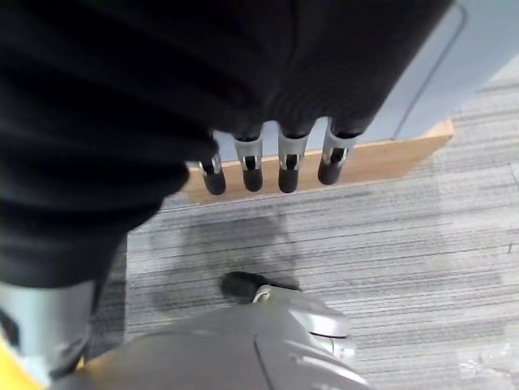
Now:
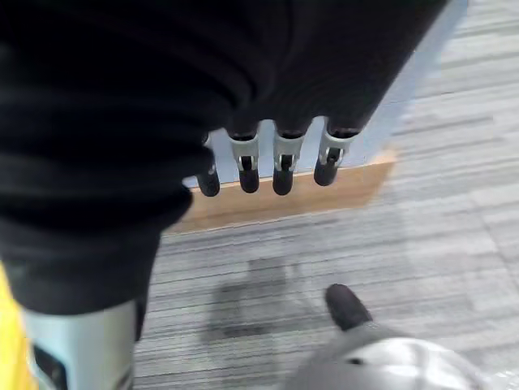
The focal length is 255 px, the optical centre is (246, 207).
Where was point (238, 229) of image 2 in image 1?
[265, 201]
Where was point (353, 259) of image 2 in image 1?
[383, 233]
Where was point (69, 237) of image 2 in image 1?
on the gripper
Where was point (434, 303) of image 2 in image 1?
[462, 277]
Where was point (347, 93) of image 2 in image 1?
on the gripper
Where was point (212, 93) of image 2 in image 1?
on the gripper
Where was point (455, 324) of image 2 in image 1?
[480, 297]
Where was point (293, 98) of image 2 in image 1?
on the gripper
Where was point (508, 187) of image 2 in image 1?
out of view
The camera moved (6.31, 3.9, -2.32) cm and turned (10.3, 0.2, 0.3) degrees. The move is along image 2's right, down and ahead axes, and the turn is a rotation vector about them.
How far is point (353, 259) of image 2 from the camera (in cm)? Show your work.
Same point in image 1: (383, 233)
Lens distortion: small
With the camera's turn undone = (383, 233) rotated by (-10.3, -0.2, -0.3) degrees = (387, 280)
Parallax in x = 387 - 353 = 34 px
Pixels from centre = 387 - 246 = 141 px
Depth = (focal length × move right - pixels from centre × move ahead) / parallax = (255 × 6.31 - 141 × (-2.32)) / 34 = (1609.05 - (-327.12)) / 34 = 1936.17 / 34 = 56.9 cm
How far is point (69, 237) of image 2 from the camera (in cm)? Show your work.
Same point in image 1: it moves with the camera, so can't triangulate
Depth ≈ 5.8 cm
